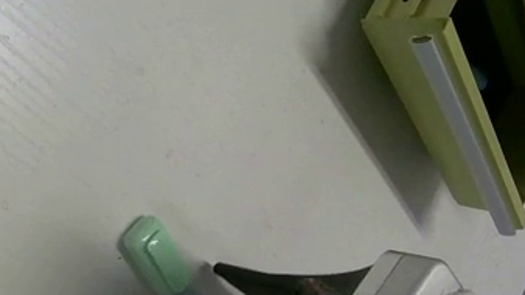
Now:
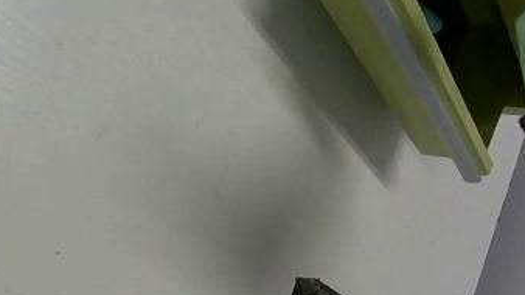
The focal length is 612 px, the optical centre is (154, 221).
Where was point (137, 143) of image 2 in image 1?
[199, 166]
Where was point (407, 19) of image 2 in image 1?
[456, 75]
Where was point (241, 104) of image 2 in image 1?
[294, 141]
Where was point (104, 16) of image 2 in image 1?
[182, 49]
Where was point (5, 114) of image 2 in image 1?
[89, 127]
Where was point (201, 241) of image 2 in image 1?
[246, 264]
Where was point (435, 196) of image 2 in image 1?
[469, 248]
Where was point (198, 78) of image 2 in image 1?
[257, 112]
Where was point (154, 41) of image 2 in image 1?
[223, 75]
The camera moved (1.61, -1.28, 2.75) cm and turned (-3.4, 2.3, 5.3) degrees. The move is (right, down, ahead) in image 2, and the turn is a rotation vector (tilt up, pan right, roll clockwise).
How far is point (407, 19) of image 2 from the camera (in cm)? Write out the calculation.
In image 1: (456, 75)
Lens distortion: small
With the camera's turn undone = (456, 75) rotated by (3.4, -2.3, -5.3) degrees = (415, 13)
Parallax in x = 415 - 407 = 8 px, too small to triangulate
Depth ≈ 33.4 cm
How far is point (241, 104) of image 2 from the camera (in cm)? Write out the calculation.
In image 1: (294, 141)
Lens distortion: small
With the camera's turn undone = (294, 141) rotated by (3.4, -2.3, -5.3) degrees = (260, 93)
Parallax in x = 260 - 241 = 19 px
Pixels from centre = 260 - 154 = 106 px
Depth = (focal length · move right - pixels from centre · move ahead) / parallax = (612 · 1.61 - 106 · 2.75) / 19 = (985.32 - 291.5) / 19 = 693.82 / 19 = 36.5 cm
